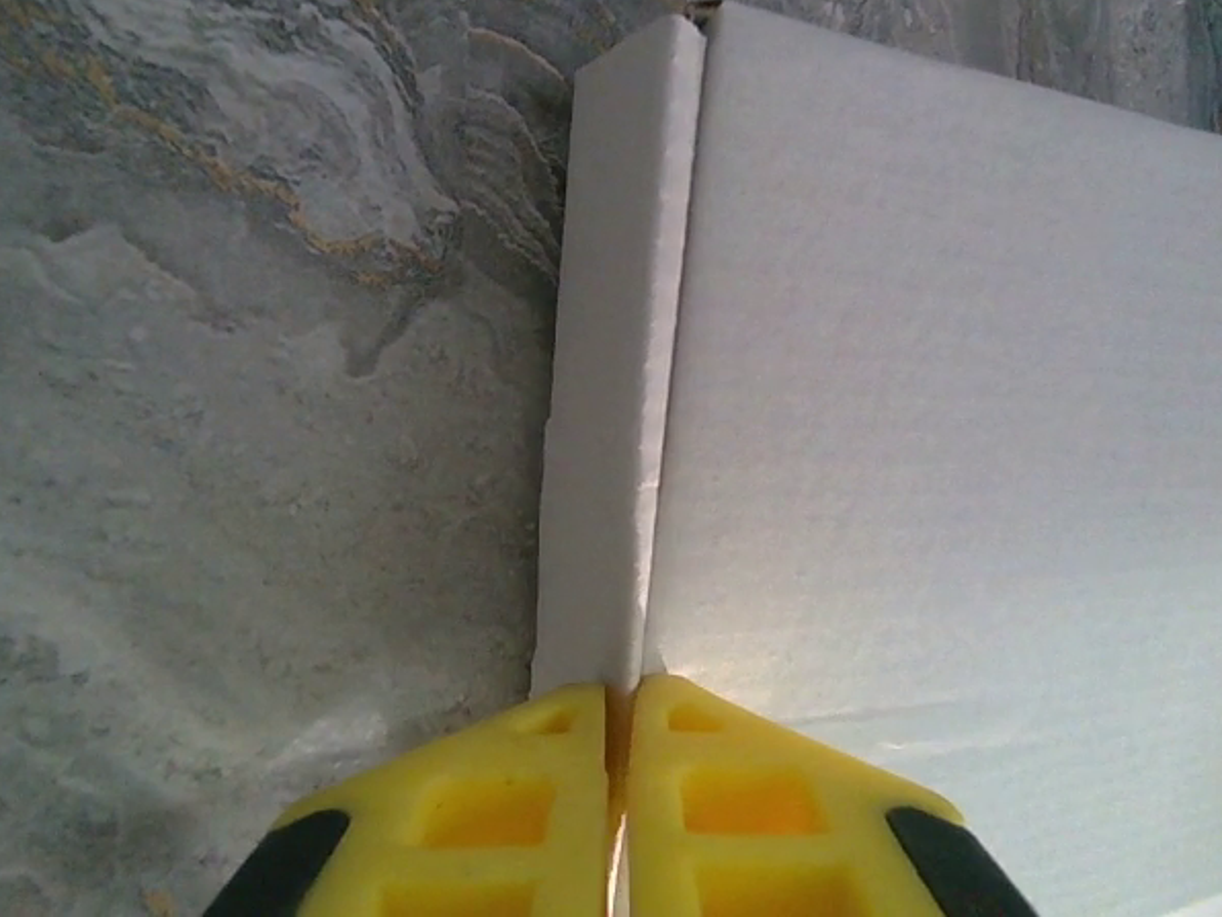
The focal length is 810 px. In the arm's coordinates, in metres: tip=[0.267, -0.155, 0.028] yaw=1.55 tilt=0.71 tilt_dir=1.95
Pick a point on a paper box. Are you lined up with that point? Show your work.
Paper box: pixel (917, 384)
Spot straight below the gripper: (502, 653)
Offset right in the image ≈ 0.046 m
Offset up in the image ≈ 0.037 m
Image right, in the arm's axes = (cos(yaw), sin(yaw)) = (cos(1.55), sin(1.55)) = (0.021, 1.000)
Image up, in the arm's axes = (-sin(yaw), cos(yaw)) = (-1.000, 0.021)
Move = offset right · image right + offset up · image up = 0.046 · (0.021, 1.000) + 0.037 · (-1.000, 0.021) = (-0.036, 0.047) m
Target = tip + move = (0.267, -0.155) + (-0.036, 0.047) = (0.231, -0.108) m
Length of the move = √((-0.036)² + 0.047²) = 0.059 m
Lined up (within 0.02 m)? 0.059 ≥ 0.02, so no
